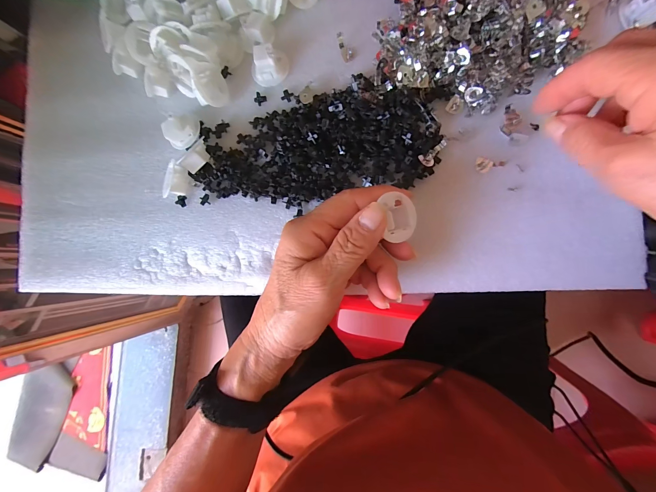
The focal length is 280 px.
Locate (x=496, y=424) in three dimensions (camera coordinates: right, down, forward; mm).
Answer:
(140, 149, 236)

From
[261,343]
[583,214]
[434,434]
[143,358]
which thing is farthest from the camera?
[143,358]

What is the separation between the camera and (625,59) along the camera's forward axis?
133 millimetres

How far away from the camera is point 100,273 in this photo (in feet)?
0.858

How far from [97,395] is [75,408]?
7.5 cm

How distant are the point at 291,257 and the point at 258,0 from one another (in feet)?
0.696

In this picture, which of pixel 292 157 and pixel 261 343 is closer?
pixel 261 343

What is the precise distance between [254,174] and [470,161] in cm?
17.5

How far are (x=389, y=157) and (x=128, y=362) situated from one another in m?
1.166

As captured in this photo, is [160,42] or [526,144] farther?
[160,42]

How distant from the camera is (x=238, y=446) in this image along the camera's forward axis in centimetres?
19.7

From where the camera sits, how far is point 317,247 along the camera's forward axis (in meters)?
0.175

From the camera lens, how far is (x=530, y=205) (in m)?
0.212

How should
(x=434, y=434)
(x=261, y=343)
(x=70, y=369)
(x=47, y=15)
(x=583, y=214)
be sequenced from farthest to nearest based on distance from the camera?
(x=70, y=369) → (x=47, y=15) → (x=434, y=434) → (x=583, y=214) → (x=261, y=343)

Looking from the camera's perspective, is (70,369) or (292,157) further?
(70,369)

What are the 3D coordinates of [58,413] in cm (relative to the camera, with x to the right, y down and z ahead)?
(-108.1, 67.1, 113.8)

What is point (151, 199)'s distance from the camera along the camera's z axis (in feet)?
0.849

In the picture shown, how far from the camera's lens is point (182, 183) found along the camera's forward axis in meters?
0.239

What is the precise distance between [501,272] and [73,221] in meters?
0.382

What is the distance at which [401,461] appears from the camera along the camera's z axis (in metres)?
0.207

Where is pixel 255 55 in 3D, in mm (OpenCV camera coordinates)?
(-59, -157, 233)

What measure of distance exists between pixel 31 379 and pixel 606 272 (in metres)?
1.644

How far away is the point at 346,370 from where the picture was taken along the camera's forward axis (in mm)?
350
